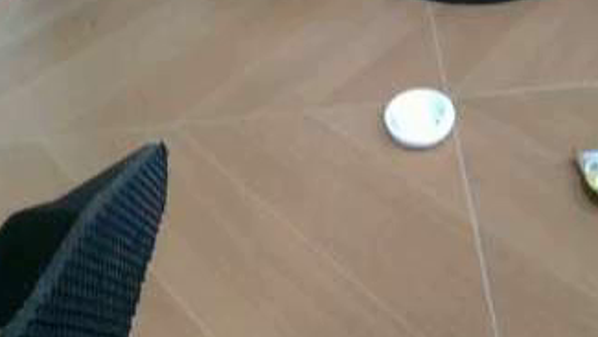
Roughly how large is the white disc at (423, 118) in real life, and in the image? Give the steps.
True span ≈ 9.6 cm
Opposite edges: (383, 118), (455, 118)
Apparent span = 455 - 383 = 72 px
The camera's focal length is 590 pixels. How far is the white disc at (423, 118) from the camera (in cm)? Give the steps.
Depth = focal length · true span / apparent span = 590 · 9.6 / 72 = 78.7 cm
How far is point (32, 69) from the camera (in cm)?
100.4
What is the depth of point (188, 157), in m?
0.811
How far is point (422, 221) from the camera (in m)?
0.701
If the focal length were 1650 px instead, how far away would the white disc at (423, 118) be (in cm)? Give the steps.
Depth = focal length · true span / apparent span = 1650 · 9.6 / 72 = 220.0 cm
